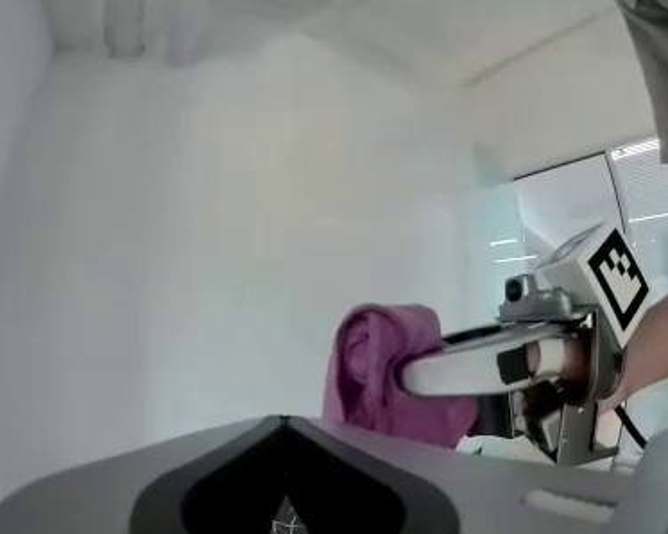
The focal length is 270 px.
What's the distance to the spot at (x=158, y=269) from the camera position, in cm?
71.7 centimeters.
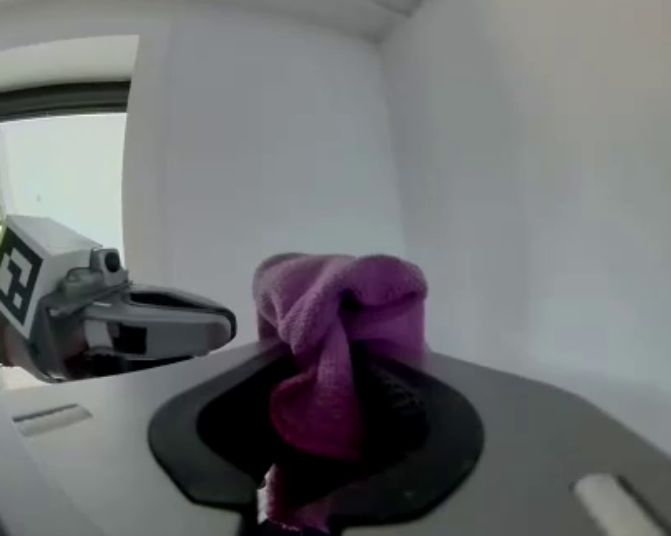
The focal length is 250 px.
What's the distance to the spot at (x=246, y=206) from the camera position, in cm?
74.9 centimeters.
